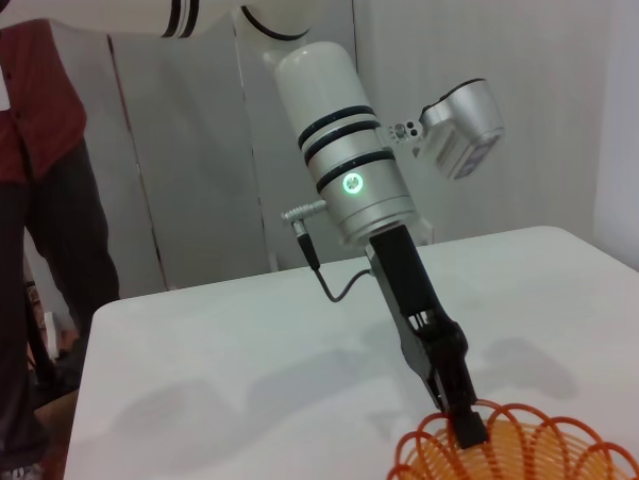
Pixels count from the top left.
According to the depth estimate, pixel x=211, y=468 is 481 mm from the camera.
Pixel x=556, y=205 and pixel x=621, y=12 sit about 285 mm from each other.
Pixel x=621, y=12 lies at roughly 711 mm from the camera.
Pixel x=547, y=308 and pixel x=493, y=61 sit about 507 mm from each other.
